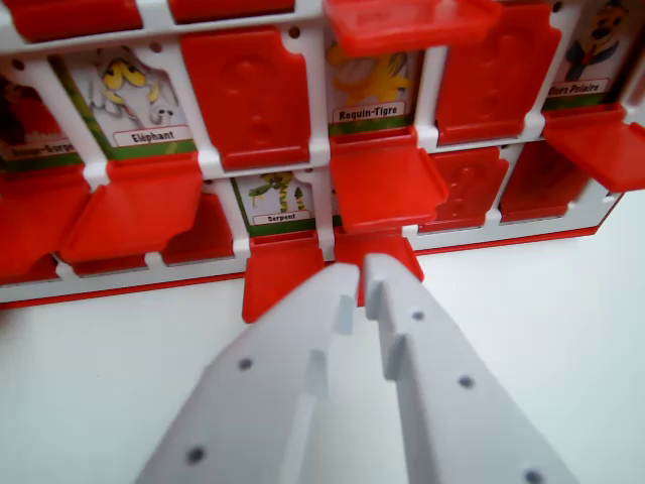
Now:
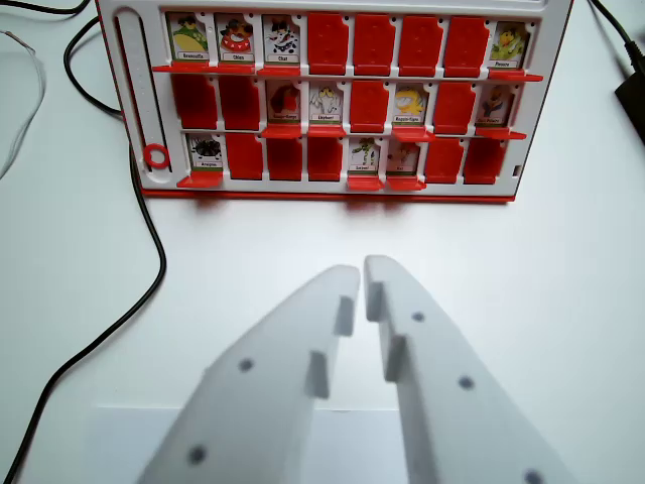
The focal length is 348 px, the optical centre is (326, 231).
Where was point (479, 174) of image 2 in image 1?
[534, 206]
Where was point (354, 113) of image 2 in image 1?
[217, 127]
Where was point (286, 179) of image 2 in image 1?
[116, 271]
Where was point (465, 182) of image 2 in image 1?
[503, 220]
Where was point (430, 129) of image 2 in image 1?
[430, 137]
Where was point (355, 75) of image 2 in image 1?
[180, 23]
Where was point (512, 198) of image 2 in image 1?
[592, 230]
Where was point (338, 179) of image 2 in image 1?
[230, 254]
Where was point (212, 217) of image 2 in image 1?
[3, 349]
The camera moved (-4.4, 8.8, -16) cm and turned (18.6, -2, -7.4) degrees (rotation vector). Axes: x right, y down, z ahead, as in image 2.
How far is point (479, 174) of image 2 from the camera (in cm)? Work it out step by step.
Same point in image 1: (534, 206)
Lens distortion: small
Corrected for the turn = (534, 206) rotated by (-18.6, 2, 7.4) degrees = (555, 352)
Parallax in y = 352 - 174 = 178 px
Pixels from centre = 352 - 231 = 121 px
Depth = (focal length * move down - pixels from centre * move ahead) / parallax = (348 * 8.8 - 121 * (-16)) / 178 = (3062.4 - (-1936)) / 178 = 4998.4 / 178 = 28.1 cm
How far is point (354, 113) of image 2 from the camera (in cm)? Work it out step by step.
Same point in image 1: (217, 127)
Lens distortion: small
Corrected for the turn = (217, 127) rotated by (-18.6, 2, 7.4) degrees = (241, 232)
Parallax in y = 232 - 113 = 119 px
Pixels from centre = 232 - 231 = 1 px
Depth = (focal length * move down - pixels from centre * move ahead) / parallax = (348 * 8.8 - 1 * (-16)) / 119 = (3062.4 - (-16)) / 119 = 3078.4 / 119 = 25.9 cm
